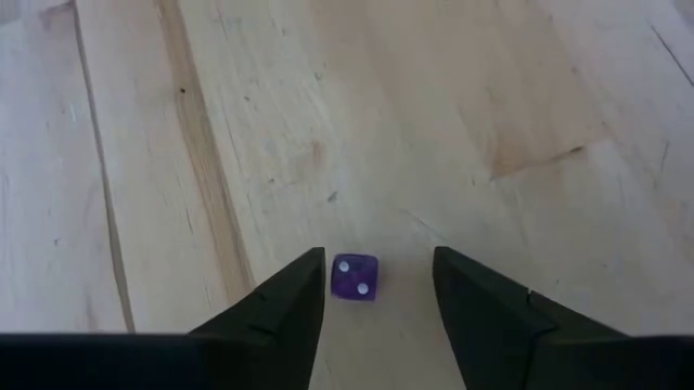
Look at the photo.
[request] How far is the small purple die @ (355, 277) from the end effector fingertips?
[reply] 12 millimetres.
